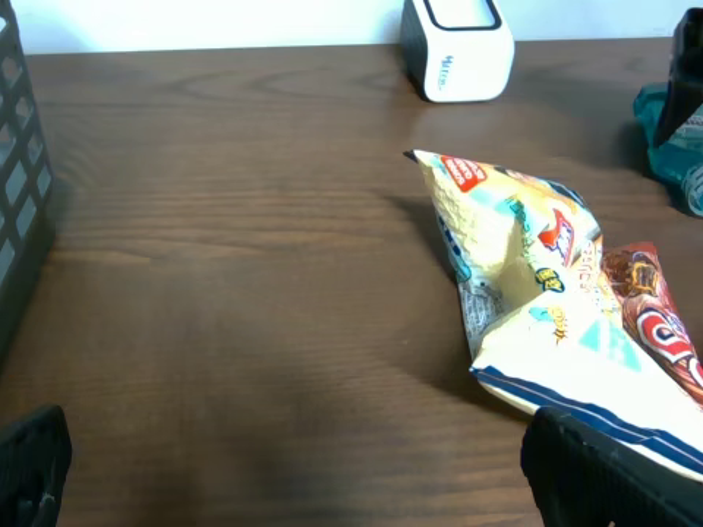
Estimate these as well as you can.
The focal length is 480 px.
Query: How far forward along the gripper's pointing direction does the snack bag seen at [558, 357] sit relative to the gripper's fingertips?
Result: 77 millimetres
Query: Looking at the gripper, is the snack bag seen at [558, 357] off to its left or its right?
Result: right
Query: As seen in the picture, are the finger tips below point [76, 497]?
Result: no
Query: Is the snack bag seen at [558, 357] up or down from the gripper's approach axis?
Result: down
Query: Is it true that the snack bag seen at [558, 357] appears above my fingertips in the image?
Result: yes
